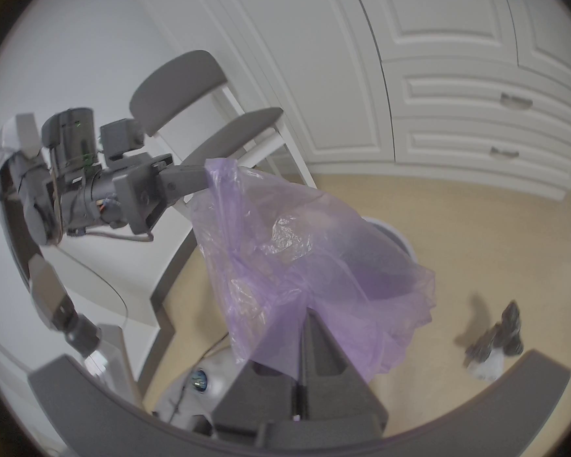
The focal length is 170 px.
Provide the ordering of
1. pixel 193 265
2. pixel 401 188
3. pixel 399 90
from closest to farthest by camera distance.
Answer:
1. pixel 399 90
2. pixel 401 188
3. pixel 193 265

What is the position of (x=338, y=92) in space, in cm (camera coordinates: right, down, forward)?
(17.1, -44.4, 44.2)

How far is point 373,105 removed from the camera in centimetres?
42.2

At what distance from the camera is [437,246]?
396 mm

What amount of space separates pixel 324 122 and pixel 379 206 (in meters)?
0.386

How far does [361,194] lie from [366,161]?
146mm

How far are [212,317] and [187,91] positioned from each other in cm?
92.1

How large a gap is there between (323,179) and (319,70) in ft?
1.613

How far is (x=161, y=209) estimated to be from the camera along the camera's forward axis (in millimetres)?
136

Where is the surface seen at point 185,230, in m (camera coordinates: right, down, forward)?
(-0.618, 0.019, 0.966)

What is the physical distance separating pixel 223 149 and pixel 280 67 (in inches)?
15.81

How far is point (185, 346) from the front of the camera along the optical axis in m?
0.632

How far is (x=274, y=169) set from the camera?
0.861m

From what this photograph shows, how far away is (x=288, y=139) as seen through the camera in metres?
0.432

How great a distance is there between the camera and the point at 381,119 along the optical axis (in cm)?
44.7

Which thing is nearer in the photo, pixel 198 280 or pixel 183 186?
pixel 183 186

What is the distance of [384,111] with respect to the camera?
418 millimetres

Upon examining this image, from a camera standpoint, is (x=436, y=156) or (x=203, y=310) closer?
(x=436, y=156)

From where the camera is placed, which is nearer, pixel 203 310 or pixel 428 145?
pixel 428 145

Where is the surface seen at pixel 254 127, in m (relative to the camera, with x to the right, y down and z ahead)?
(-0.075, -0.237, 0.361)

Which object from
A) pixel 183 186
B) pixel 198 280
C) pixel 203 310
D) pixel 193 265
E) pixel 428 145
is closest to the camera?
pixel 183 186

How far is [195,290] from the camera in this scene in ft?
2.662

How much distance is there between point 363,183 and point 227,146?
572mm
